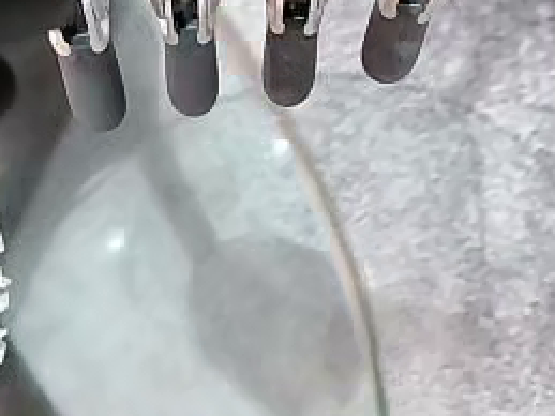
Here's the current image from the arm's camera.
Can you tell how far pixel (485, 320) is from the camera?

Approx. 644mm

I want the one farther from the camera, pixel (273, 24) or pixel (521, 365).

Pixel (521, 365)

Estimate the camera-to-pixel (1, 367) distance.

Approx. 302mm

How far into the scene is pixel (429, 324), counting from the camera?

Approx. 665mm

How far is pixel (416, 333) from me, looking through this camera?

Approx. 673mm

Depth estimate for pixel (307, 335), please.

Approx. 688mm

